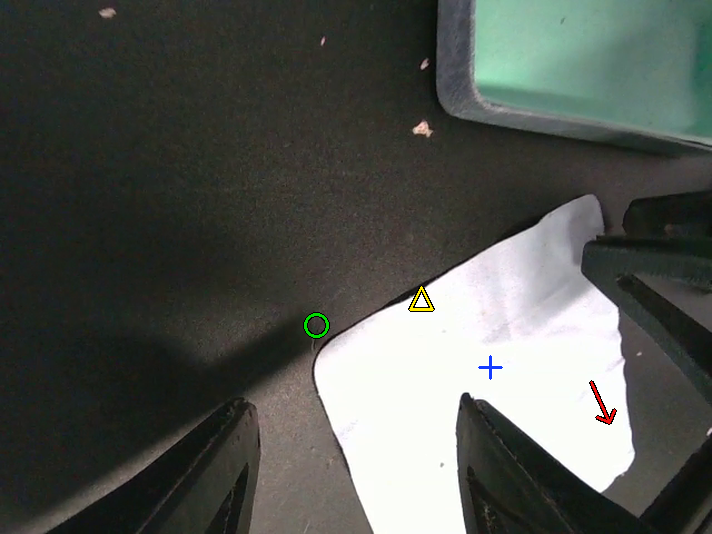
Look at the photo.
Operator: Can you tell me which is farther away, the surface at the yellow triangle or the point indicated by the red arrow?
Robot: the point indicated by the red arrow
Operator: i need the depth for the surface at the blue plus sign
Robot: 153 mm
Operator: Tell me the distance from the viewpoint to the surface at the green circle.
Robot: 117 mm
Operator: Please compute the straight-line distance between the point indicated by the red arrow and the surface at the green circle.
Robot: 159 mm
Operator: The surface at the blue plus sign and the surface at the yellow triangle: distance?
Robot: 41 mm
